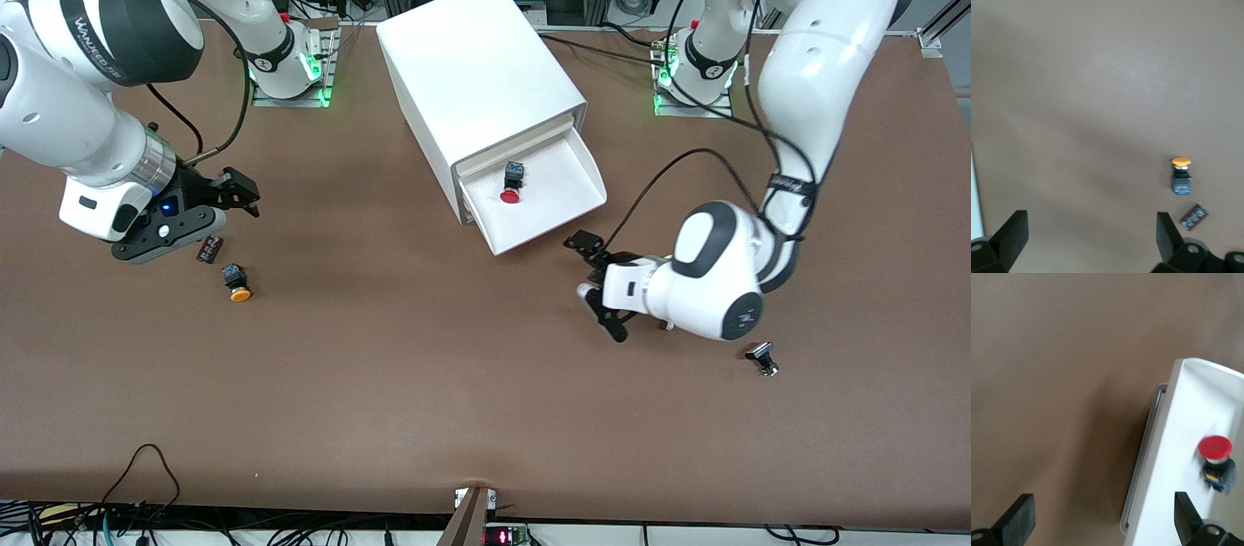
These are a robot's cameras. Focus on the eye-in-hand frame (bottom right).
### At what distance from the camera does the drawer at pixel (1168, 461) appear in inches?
10.7

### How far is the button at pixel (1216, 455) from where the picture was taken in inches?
11.7

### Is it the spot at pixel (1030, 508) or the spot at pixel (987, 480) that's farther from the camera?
spot at pixel (987, 480)

